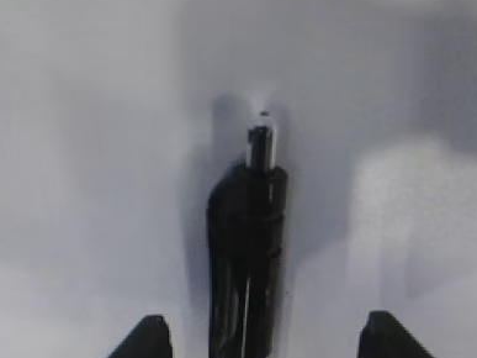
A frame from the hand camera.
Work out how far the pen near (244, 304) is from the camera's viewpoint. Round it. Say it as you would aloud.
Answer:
Thirteen centimetres
